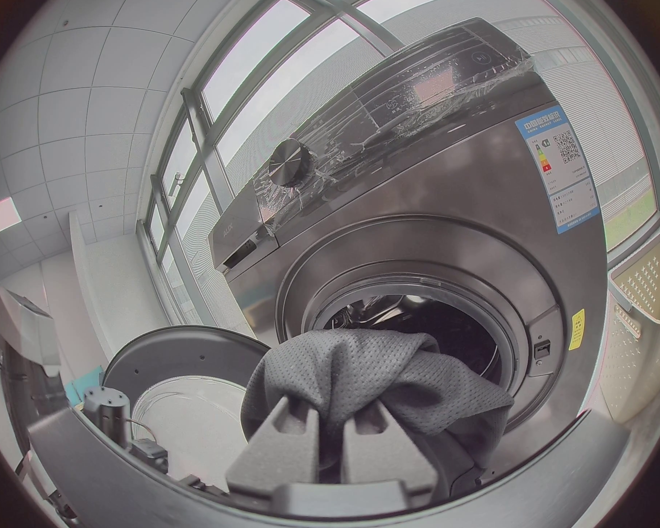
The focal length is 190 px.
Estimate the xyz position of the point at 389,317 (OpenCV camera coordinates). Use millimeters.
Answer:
(178, 159, 537)

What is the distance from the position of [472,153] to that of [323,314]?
26.1 cm

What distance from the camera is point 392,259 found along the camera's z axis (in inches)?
8.08

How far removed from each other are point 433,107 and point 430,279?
16.6cm

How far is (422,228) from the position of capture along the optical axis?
174mm

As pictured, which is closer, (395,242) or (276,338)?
(395,242)

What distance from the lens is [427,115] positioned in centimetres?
12.8

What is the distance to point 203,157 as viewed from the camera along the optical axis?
1.265 metres

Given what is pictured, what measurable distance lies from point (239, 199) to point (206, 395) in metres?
0.330

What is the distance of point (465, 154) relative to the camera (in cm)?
13.0

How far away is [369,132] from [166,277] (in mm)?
4066

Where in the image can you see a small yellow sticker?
(577, 328)

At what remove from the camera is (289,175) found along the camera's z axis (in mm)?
203

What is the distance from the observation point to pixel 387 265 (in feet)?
0.688

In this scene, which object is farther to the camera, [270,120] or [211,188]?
[211,188]

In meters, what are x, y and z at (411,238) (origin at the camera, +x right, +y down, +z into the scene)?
(0.084, -0.026, 0.184)

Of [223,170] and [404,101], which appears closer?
[404,101]

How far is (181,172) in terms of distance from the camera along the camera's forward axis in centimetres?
167.1
